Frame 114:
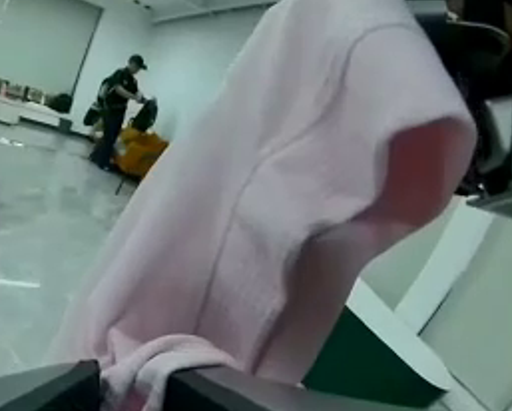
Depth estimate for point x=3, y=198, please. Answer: 176cm
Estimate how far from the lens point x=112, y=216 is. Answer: 255cm
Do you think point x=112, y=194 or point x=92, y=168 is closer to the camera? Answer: point x=112, y=194
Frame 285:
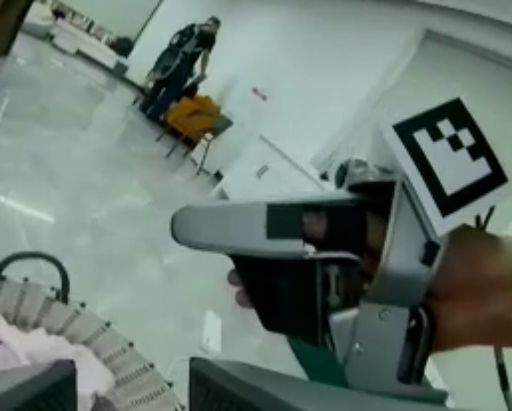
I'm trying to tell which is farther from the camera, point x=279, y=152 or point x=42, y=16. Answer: point x=42, y=16
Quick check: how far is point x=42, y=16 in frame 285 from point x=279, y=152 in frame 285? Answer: 446cm
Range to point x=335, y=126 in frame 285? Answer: 317cm
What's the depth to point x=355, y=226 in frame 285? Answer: 18cm
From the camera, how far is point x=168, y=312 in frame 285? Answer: 117cm
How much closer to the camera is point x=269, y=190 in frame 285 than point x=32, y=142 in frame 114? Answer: 89cm
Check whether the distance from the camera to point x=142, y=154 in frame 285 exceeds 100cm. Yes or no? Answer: yes
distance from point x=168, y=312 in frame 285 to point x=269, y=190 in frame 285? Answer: 160cm
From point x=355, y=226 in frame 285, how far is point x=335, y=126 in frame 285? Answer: 319cm
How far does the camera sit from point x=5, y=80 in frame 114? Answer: 356cm
